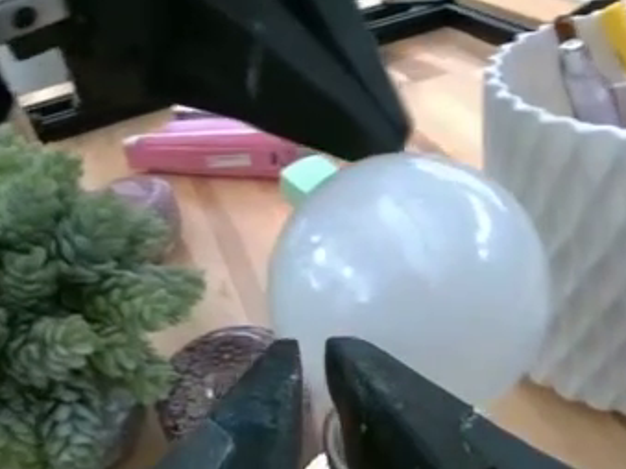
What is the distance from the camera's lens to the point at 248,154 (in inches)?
16.80

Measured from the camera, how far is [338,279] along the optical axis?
0.404ft

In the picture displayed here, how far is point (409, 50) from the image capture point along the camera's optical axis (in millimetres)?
613

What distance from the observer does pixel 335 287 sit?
12.3 centimetres

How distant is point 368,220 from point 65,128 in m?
0.51

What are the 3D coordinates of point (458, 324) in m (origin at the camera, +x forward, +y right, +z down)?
(0.120, 0.028, 0.018)

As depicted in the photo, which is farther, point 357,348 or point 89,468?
point 89,468

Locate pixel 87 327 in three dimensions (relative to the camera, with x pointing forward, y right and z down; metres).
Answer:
(0.169, -0.065, 0.027)

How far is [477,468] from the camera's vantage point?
0.06 m

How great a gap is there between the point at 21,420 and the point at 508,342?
5.47 inches

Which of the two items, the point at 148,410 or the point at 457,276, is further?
the point at 148,410

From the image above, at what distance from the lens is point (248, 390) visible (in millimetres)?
82

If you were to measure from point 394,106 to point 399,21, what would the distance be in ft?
1.77

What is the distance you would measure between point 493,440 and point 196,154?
396mm

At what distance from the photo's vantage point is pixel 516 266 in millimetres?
125

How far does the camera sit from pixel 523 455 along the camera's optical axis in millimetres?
67

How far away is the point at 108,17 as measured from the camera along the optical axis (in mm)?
141

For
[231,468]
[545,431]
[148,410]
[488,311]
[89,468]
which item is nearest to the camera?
[231,468]

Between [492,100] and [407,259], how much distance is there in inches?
4.34

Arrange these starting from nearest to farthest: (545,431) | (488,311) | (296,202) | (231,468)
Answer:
1. (231,468)
2. (488,311)
3. (545,431)
4. (296,202)

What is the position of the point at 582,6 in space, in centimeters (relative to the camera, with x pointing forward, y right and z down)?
(61.5, 25.8, -21.9)

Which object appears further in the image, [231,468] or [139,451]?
[139,451]

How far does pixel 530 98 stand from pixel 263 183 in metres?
0.23
